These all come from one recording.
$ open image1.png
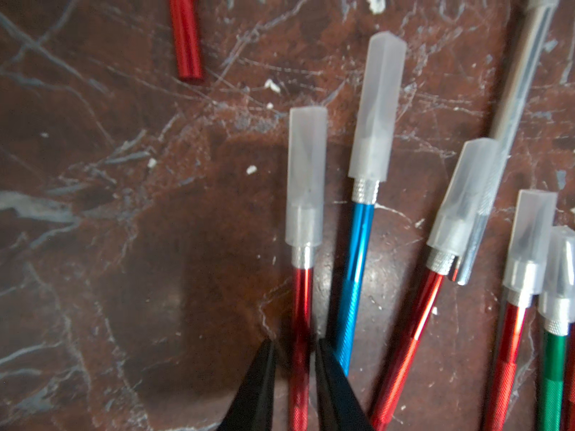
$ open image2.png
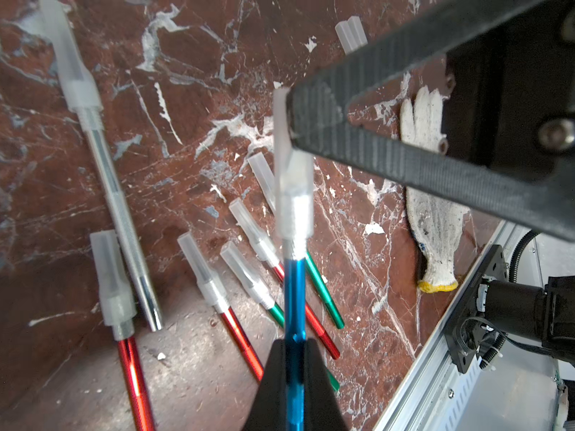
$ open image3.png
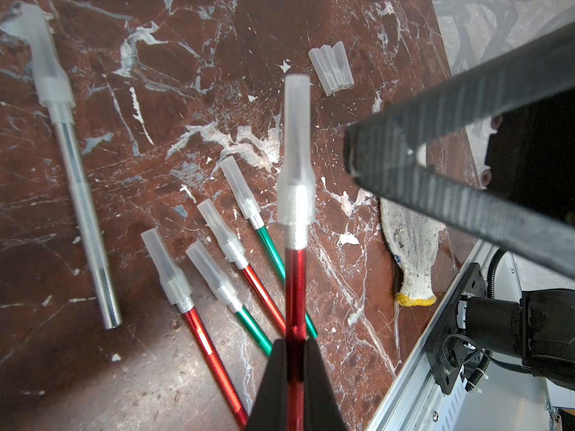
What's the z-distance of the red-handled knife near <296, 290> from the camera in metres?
0.082m.
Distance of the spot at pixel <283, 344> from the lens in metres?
0.088m.
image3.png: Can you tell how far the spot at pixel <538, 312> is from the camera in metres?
0.259m.
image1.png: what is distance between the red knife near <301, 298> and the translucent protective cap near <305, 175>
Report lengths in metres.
0.041m.
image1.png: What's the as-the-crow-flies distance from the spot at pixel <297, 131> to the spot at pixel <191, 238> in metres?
0.049m.
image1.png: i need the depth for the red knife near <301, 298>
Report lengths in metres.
0.086m.
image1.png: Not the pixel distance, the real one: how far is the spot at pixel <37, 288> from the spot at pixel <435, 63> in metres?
0.151m.
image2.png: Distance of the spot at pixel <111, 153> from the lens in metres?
0.122m.
